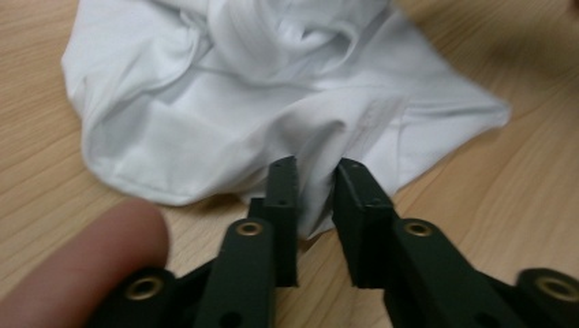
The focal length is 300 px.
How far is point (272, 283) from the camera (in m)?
0.057
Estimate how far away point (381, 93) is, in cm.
11.3
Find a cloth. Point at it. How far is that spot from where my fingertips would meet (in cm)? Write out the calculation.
Where the fingertips would meet: at (314, 183), depth ~ 11.4 cm
Cloth: at (226, 96), depth ~ 12.2 cm
Forward = object depth - fingertip depth = 12.2 - 11.4 = 0.8 cm
Right of the fingertips ~ -3.6 cm
Down from the fingertips ~ -3.5 cm
Total distance = sqrt(forward**2 + right**2 + down**2) = sqrt(0.8**2 + (-3.6)**2 + (-3.5)**2) = 5.1 cm
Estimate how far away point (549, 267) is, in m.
0.114
